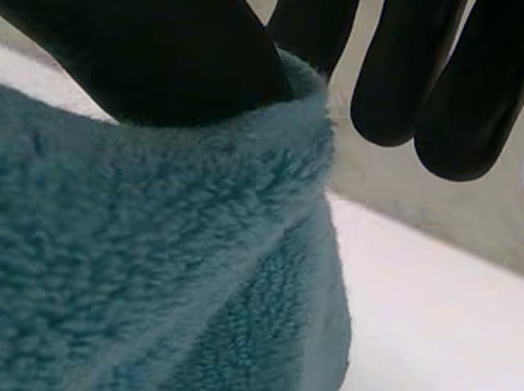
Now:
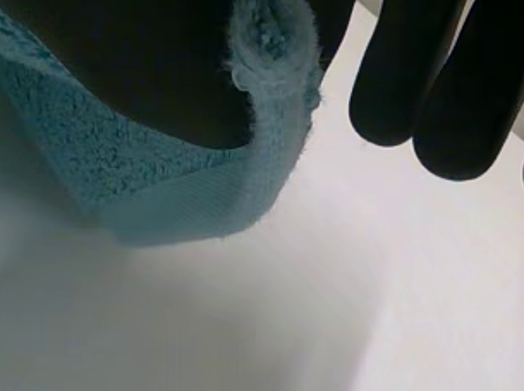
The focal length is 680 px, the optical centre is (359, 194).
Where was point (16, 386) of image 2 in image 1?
out of view
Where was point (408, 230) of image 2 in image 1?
out of view
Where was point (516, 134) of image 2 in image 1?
out of view
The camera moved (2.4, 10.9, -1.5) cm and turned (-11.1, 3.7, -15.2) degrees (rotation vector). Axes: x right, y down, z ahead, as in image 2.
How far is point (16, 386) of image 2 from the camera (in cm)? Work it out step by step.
In image 1: out of view, so can't triangulate
Depth by eye: about 17.3 cm
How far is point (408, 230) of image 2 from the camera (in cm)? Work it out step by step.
In image 1: out of view, so can't triangulate
Depth by eye: about 37.2 cm
